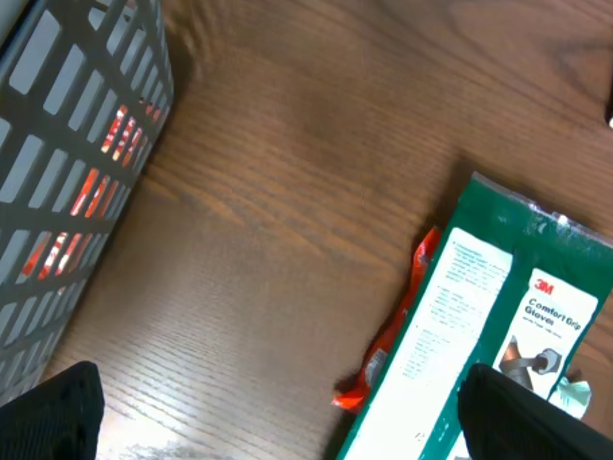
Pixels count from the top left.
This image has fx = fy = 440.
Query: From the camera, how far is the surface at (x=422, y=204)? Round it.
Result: The surface at (x=422, y=204) sits about 0.39 m away.
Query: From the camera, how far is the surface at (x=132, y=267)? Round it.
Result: The surface at (x=132, y=267) sits about 0.36 m away.
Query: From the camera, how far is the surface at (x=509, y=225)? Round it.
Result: The surface at (x=509, y=225) sits about 0.34 m away.
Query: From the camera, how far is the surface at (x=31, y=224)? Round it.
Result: The surface at (x=31, y=224) sits about 0.18 m away.
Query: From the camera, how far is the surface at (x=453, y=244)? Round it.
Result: The surface at (x=453, y=244) sits about 0.34 m away.
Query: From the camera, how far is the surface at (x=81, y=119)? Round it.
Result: The surface at (x=81, y=119) sits about 0.18 m away.
